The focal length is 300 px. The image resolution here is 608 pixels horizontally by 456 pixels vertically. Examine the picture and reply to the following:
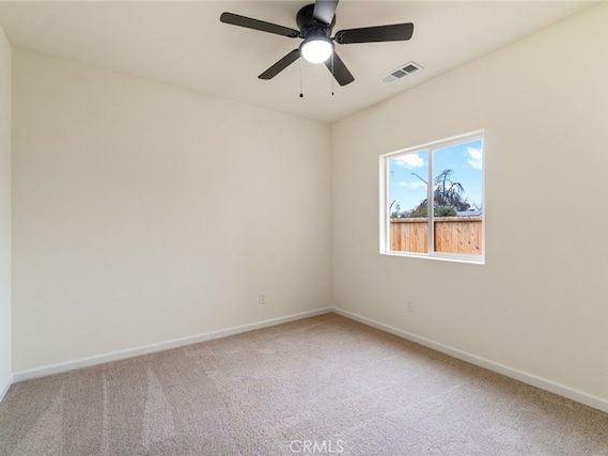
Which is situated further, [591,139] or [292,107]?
[292,107]

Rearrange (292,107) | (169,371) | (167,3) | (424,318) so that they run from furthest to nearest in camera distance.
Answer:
(292,107) > (424,318) > (169,371) > (167,3)

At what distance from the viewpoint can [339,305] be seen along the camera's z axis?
4152 millimetres

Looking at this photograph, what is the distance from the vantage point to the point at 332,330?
3502 mm

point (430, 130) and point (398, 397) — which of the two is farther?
point (430, 130)

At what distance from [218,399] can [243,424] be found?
35 centimetres

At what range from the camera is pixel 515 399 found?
2.07m

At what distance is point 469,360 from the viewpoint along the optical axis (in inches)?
104

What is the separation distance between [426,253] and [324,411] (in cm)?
189

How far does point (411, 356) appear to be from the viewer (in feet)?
9.15

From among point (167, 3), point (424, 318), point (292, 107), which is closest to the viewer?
point (167, 3)

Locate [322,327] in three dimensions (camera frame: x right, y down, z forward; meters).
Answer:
(0.22, 1.20, 3.61)

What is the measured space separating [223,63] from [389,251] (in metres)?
2.60

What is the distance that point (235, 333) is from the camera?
3405 mm

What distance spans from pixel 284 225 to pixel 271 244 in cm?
29

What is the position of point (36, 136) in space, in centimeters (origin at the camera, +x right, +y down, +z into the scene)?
(-216, -74, 247)

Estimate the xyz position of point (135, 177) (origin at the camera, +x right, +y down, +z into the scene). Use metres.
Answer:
(-1.59, -0.47, 2.86)

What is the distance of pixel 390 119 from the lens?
11.0ft

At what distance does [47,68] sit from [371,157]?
10.4ft

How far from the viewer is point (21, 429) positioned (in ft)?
6.02

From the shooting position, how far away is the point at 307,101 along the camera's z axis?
3479 millimetres

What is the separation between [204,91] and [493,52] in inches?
107

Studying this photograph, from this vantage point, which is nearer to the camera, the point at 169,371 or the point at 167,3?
the point at 167,3
